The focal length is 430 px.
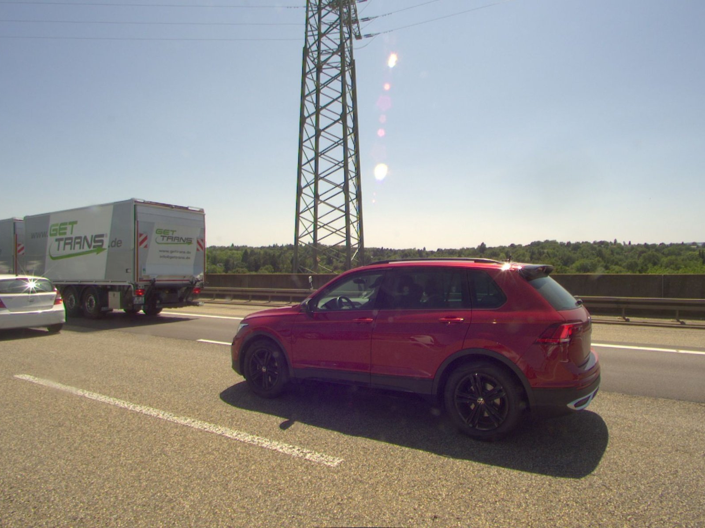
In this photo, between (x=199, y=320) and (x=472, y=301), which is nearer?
(x=472, y=301)

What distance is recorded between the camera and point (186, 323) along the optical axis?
43.0ft

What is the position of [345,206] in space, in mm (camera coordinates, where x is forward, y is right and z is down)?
(46874, -728, -5950)

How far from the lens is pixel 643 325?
12.0 meters

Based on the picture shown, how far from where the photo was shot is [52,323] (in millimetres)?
10983

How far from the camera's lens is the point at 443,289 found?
4.18m

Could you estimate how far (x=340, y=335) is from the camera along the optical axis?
4614 millimetres

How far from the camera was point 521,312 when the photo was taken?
12.4ft

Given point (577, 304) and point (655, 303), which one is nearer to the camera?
point (577, 304)

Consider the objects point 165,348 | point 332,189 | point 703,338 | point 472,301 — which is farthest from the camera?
point 332,189

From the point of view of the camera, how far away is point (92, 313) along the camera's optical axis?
14.5 metres

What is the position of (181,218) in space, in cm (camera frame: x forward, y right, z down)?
(1440, -562, -143)

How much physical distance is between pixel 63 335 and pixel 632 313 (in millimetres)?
16213

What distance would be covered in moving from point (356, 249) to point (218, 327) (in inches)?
1495

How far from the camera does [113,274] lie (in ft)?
45.3

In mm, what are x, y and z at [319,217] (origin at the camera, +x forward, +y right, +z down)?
(53704, -4064, -5499)

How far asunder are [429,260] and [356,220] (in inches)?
1899

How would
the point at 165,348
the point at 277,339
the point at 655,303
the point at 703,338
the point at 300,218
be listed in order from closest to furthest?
the point at 277,339 → the point at 165,348 → the point at 703,338 → the point at 655,303 → the point at 300,218

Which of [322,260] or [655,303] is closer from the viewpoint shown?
[655,303]

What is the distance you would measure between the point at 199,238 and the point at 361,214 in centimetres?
3820

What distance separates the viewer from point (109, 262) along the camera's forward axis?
13.8 metres

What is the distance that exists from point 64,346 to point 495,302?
29.6ft

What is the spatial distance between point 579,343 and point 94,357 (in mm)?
7986
